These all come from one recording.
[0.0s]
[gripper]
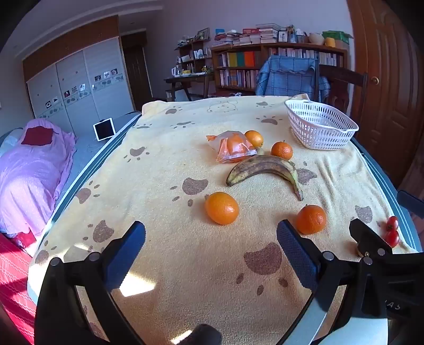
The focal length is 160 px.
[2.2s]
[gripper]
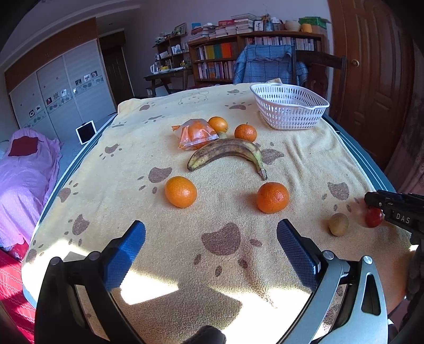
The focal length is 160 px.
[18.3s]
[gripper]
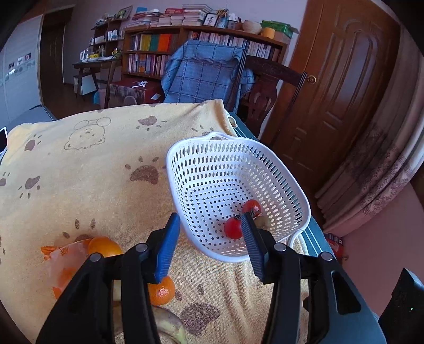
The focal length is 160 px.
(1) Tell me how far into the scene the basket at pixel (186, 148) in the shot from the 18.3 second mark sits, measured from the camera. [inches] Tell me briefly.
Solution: Roughly 8.5 in from the viewpoint.
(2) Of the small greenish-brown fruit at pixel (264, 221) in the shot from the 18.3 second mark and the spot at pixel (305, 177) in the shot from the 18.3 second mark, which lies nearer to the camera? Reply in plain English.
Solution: Looks like the small greenish-brown fruit at pixel (264, 221) in the shot from the 18.3 second mark.
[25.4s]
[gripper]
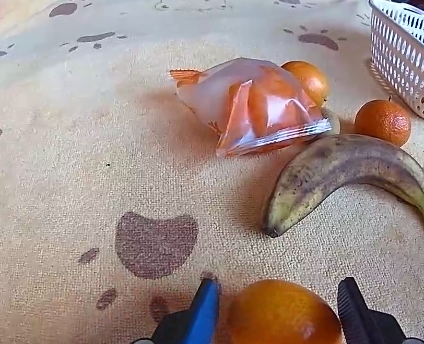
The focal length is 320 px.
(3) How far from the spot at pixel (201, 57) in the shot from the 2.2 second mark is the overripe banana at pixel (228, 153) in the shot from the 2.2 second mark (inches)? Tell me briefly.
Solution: It's about 81.3 in.
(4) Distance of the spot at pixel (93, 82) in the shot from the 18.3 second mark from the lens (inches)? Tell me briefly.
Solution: I'd say 76.3 in.
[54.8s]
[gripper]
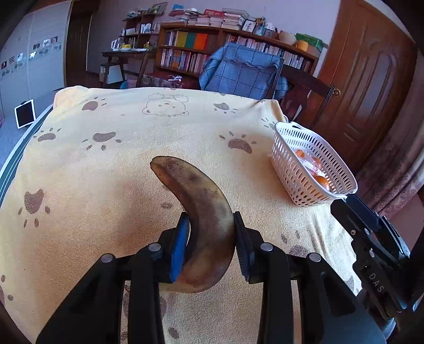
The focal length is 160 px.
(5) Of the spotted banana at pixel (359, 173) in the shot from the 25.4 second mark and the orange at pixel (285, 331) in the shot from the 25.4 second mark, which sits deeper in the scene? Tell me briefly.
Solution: The spotted banana is farther.
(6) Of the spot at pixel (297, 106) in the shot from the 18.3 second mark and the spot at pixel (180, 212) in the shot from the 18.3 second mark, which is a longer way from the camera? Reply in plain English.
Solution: The spot at pixel (297, 106) in the shot from the 18.3 second mark, I'd say.
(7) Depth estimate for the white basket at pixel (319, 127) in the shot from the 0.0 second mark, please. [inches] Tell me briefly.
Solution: The depth is 9.5 in.
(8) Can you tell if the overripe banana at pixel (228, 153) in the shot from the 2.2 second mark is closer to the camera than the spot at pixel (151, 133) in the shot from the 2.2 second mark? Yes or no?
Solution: yes
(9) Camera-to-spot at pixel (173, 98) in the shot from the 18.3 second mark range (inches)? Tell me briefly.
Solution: Around 43.9 in.
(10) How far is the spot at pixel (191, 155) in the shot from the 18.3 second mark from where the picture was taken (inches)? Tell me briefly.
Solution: Looks like 9.0 in.
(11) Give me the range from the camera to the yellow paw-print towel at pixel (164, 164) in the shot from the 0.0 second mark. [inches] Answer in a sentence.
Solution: The camera is 12.5 in from the yellow paw-print towel at pixel (164, 164) in the shot from the 0.0 second mark.
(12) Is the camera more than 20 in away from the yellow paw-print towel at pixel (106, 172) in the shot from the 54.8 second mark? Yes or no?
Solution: no
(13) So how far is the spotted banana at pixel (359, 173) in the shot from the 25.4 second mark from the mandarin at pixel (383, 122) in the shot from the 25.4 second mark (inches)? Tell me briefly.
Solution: 1.8 in or so.
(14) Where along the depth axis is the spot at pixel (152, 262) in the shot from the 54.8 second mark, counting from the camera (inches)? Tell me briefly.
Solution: Its depth is about 2.5 in.
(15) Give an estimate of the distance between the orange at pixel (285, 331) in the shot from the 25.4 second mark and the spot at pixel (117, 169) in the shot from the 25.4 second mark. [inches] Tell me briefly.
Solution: That's roughly 5.3 in.
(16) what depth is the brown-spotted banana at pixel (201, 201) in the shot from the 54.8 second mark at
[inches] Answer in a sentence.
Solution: The brown-spotted banana at pixel (201, 201) in the shot from the 54.8 second mark sits about 4.4 in away.
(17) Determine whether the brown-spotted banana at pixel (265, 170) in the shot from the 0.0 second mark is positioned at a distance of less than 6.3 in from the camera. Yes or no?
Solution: no
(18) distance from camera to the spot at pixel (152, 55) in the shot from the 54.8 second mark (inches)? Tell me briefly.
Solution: Somewhere near 57.0 in.
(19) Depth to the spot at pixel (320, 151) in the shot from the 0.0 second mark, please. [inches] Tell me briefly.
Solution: Estimated at 11.6 in.
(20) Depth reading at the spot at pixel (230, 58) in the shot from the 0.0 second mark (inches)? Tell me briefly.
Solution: 64.4 in or so.
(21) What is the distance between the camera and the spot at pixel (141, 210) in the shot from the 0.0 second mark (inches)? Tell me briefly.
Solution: Roughly 9.1 in.
